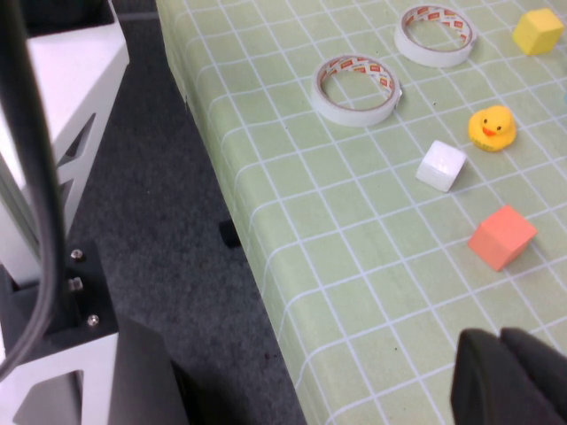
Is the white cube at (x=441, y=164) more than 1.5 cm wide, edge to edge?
yes
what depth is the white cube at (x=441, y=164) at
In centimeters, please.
I'd estimate 50.9 cm.
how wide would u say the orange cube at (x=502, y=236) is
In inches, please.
Approximately 1.9 in.
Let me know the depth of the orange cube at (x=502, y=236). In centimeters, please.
I'd estimate 45.8 cm.
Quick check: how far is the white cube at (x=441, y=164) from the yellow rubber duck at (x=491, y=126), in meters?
It comes to 0.071 m.
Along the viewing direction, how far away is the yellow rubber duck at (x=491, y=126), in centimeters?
53.1 cm.
